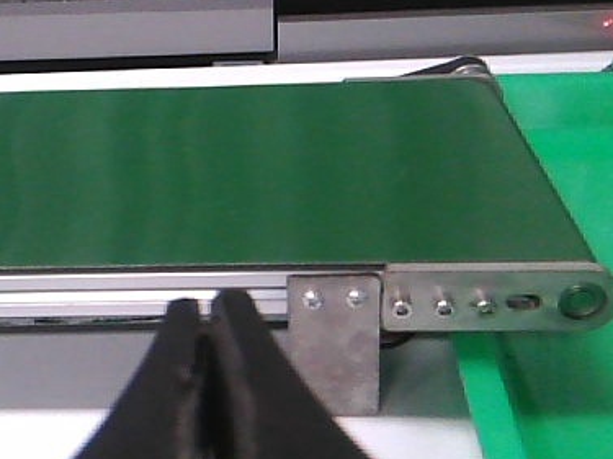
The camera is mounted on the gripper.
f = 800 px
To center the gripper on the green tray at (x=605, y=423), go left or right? right
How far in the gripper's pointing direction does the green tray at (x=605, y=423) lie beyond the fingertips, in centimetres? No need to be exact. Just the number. 15
